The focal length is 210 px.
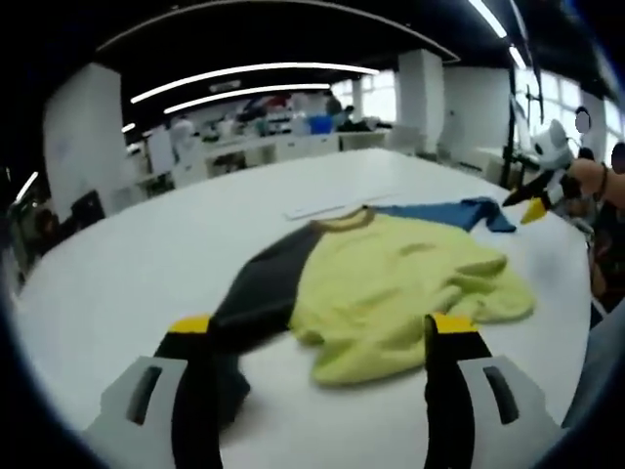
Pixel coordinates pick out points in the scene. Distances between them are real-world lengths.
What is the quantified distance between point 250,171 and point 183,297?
0.721 meters

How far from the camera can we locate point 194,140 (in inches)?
66.00

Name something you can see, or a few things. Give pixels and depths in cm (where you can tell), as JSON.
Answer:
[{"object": "long-sleeved shirt", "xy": [391, 274], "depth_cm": 25.4}, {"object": "big white table", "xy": [127, 264]}]

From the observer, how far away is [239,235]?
0.375m

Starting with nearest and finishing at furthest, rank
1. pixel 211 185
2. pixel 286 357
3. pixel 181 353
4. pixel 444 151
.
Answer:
1. pixel 181 353
2. pixel 286 357
3. pixel 211 185
4. pixel 444 151

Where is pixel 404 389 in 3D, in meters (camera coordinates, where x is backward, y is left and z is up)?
(-0.128, -0.072, -0.136)

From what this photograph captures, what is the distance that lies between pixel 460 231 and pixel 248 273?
35.8 centimetres

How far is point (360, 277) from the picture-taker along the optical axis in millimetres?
256

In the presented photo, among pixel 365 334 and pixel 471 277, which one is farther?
pixel 471 277

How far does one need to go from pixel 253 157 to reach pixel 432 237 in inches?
170.83

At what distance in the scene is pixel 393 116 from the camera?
14.127ft

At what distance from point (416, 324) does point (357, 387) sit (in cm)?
7.7

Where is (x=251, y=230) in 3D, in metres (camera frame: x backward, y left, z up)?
(-0.392, 0.135, 0.001)

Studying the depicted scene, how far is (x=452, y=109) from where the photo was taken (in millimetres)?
3282

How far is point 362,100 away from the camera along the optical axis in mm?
4967

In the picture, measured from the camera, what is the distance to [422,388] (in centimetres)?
12.4

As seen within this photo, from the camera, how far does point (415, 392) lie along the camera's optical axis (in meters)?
0.123

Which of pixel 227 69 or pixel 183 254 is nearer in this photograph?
pixel 183 254
